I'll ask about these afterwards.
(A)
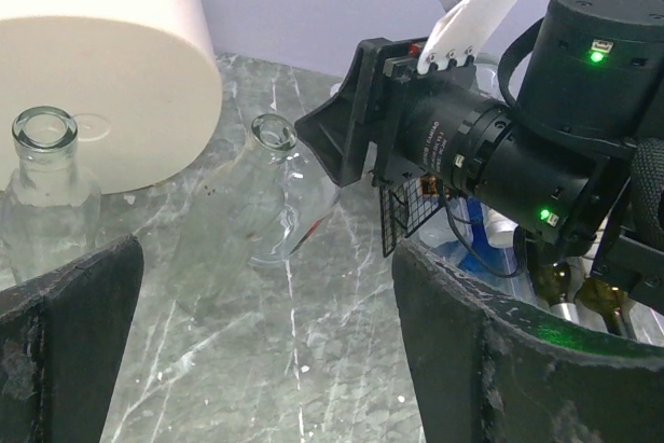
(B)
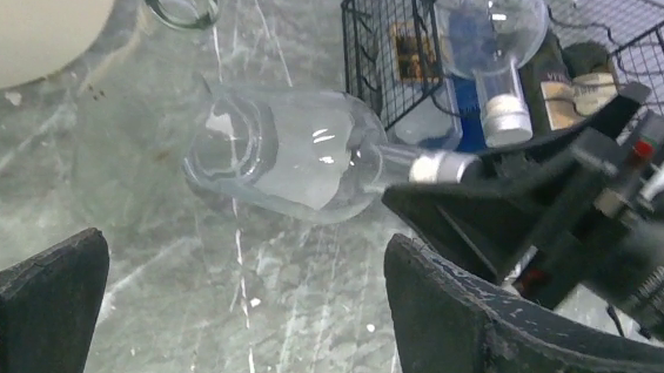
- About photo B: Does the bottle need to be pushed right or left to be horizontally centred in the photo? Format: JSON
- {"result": "right"}
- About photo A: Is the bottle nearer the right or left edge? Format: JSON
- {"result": "left"}
